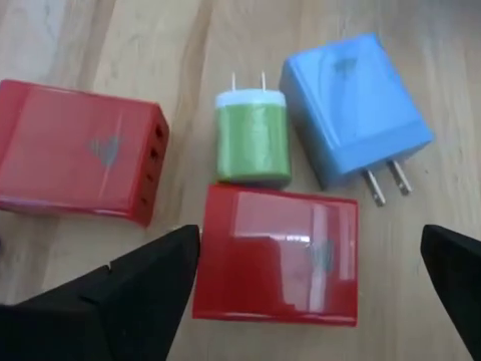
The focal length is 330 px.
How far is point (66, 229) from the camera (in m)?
0.128
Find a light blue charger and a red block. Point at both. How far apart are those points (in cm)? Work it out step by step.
Light blue charger: pixel (354, 114), depth ≈ 12.4 cm
Red block: pixel (67, 155), depth ≈ 10.6 cm
Difference across the image ≈ 10.0 cm
Depth difference = 12.4 - 10.6 = 1.8 cm
Total distance = sqrt(difference across the image^2 + depth difference^2) = sqrt(10.0^2 + 1.8^2) = 10.2 cm
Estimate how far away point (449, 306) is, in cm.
9.1
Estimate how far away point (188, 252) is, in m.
0.098
